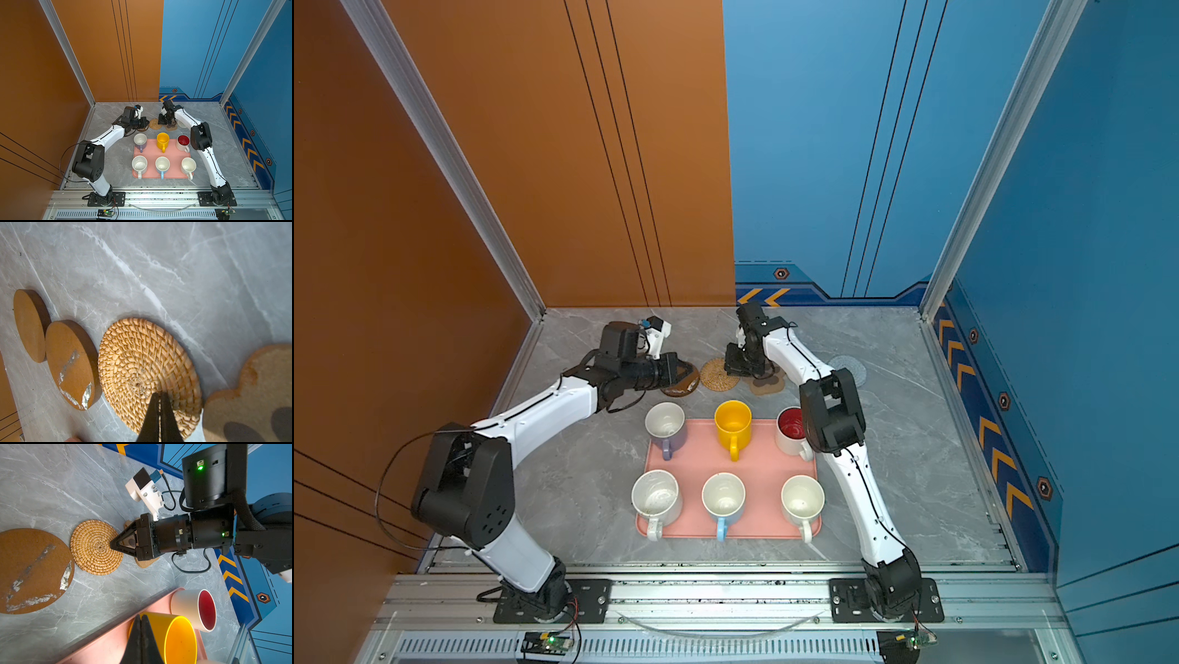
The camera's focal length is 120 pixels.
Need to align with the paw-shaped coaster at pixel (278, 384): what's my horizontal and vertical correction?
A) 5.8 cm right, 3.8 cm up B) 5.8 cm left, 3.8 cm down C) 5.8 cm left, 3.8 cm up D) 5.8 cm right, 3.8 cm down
A) 5.8 cm right, 3.8 cm up
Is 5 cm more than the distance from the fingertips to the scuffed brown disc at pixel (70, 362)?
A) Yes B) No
B) No
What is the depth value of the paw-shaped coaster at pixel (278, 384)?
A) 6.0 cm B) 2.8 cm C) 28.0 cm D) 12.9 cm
A) 6.0 cm
